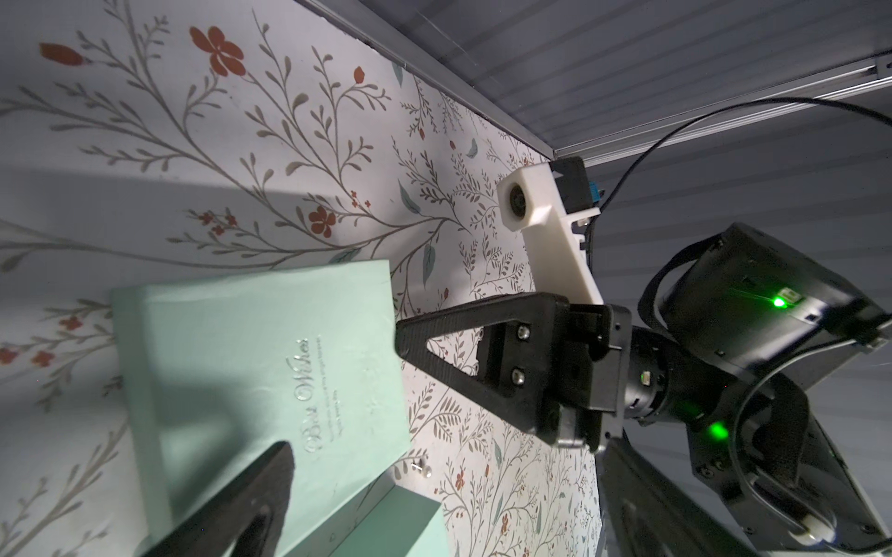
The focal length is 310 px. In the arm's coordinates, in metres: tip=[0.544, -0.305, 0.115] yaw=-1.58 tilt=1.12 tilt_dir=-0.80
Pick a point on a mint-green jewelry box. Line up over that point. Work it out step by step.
Mint-green jewelry box: at (258, 358)
Where the gripper would land: (338, 432)
Offset right in the picture ≈ -0.033 m
Offset up in the picture ≈ 0.028 m
Picture right, in the arm's axes = (cos(yaw), sin(yaw)) = (cos(-1.58), sin(-1.58)) = (-0.009, -1.000)
Picture up, in the arm's axes = (-sin(yaw), cos(yaw)) = (1.000, -0.009)
Move = offset right × picture right + offset up × picture up = -0.033 × (-0.009, -1.000) + 0.028 × (1.000, -0.009) = (0.028, 0.033) m
New position = tip + move = (0.544, -0.305) + (0.028, 0.033) = (0.572, -0.272) m
Length of the move = √(0.028² + 0.033²) = 0.043 m
Lined up to begin with (within 0.02 m)? 0.043 ≥ 0.02, so no
